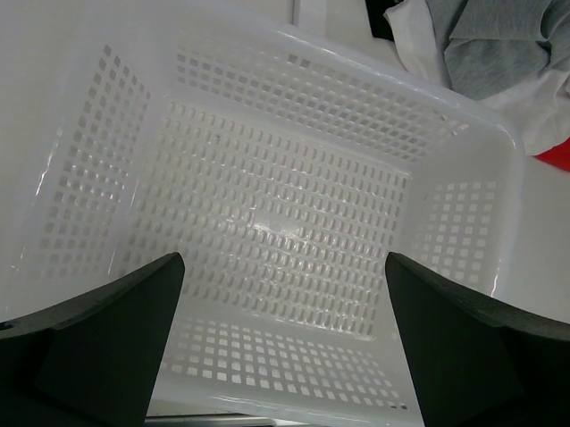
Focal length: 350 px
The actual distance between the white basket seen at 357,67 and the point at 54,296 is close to 0.27 meters.
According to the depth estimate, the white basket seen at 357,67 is 0.26 meters from the camera.
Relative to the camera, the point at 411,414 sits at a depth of 0.26 meters.
